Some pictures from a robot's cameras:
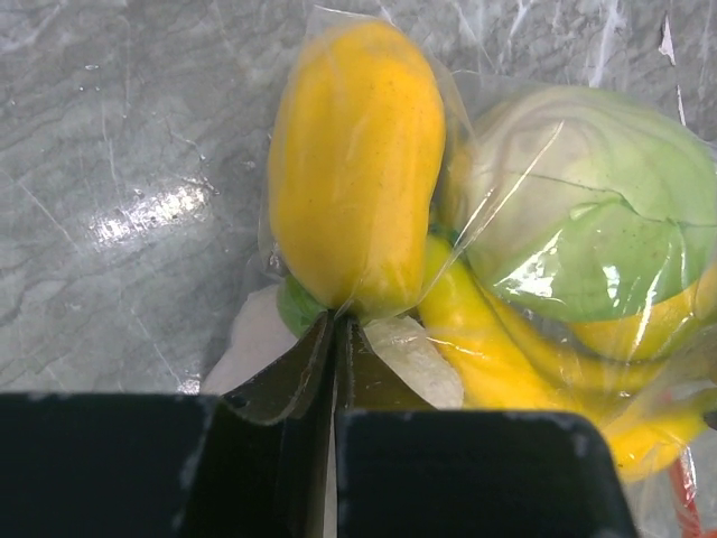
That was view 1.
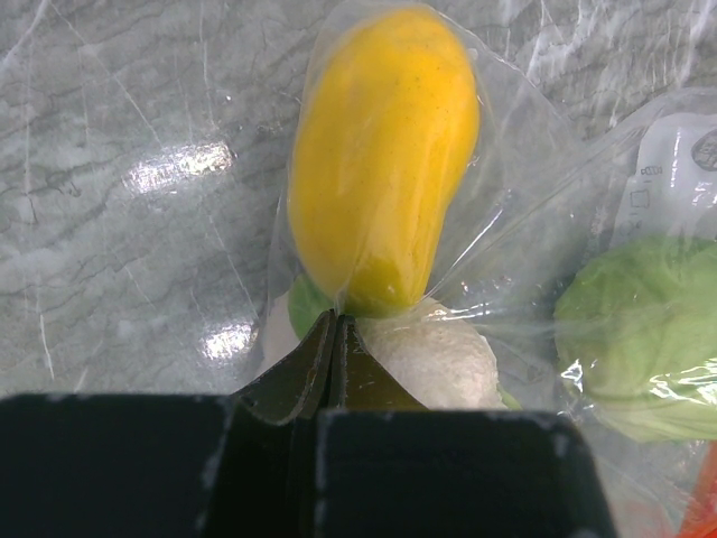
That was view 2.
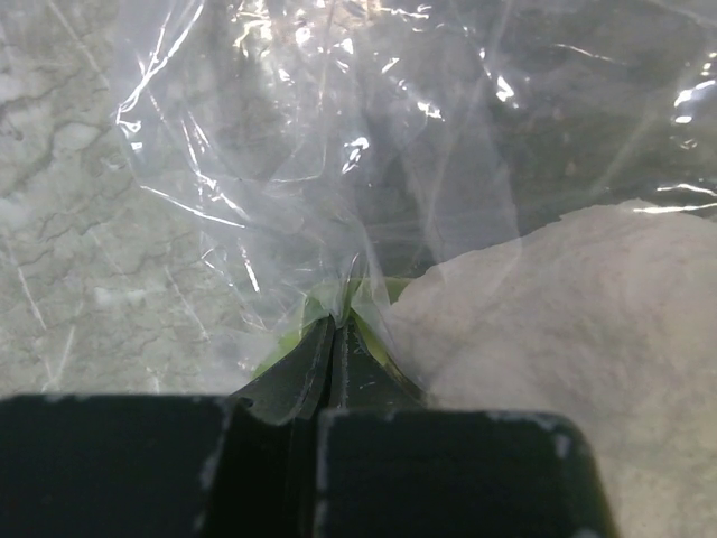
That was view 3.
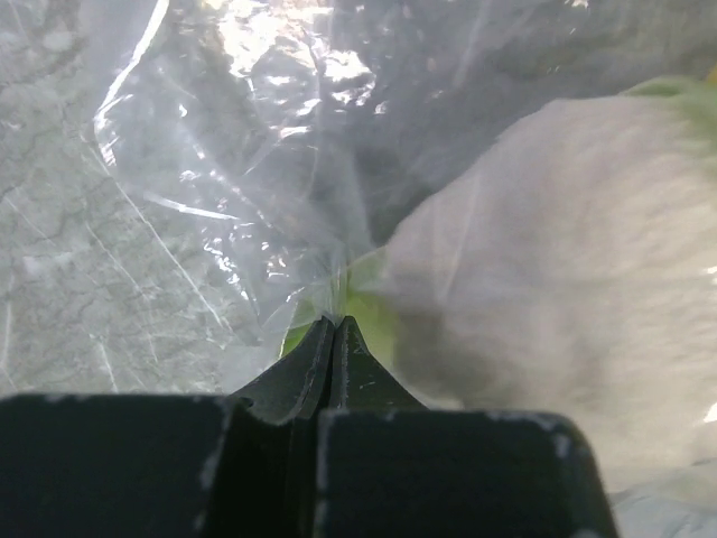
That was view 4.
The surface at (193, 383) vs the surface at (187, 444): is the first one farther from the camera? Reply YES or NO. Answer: YES
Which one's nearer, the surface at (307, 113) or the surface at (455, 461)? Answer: The surface at (455, 461)
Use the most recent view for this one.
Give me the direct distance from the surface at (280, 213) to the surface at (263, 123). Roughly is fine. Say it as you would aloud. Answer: Three centimetres
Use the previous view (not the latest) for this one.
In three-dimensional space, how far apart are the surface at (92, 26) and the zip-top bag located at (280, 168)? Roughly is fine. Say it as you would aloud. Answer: Six centimetres
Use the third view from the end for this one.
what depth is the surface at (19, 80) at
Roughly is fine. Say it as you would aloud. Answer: Seventeen centimetres
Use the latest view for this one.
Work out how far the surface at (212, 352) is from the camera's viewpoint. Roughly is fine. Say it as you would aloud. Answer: Twenty centimetres
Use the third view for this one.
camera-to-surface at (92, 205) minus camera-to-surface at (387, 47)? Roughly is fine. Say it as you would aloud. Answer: Four centimetres
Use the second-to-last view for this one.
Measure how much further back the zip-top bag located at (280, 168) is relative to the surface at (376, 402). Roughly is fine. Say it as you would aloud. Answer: Six centimetres
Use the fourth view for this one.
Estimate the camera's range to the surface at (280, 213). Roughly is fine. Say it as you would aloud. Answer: Sixteen centimetres
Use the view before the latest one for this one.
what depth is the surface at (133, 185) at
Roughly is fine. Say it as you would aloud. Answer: Fifteen centimetres
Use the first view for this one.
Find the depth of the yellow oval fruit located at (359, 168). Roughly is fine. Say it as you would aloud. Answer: Fourteen centimetres
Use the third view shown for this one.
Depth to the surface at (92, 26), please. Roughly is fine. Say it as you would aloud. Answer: Twelve centimetres
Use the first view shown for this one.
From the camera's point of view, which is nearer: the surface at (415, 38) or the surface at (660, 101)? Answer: The surface at (415, 38)
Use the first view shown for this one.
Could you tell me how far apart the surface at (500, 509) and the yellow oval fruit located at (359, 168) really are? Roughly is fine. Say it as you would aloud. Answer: Thirteen centimetres
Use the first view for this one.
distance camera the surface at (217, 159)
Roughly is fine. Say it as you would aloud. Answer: Twenty centimetres
